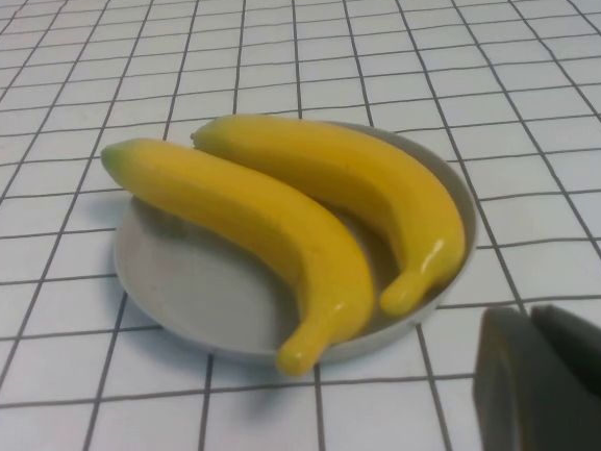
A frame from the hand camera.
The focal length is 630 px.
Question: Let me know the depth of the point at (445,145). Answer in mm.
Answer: The point at (445,145) sits about 407 millimeters away.

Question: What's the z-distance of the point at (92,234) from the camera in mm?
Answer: Close to 366 millimeters.

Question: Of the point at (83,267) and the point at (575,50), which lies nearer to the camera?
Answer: the point at (83,267)

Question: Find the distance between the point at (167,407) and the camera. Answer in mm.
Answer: Close to 272 millimeters.

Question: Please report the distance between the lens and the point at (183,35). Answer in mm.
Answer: I'd say 572 millimeters.

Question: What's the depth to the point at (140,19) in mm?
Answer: It's about 608 millimeters away.

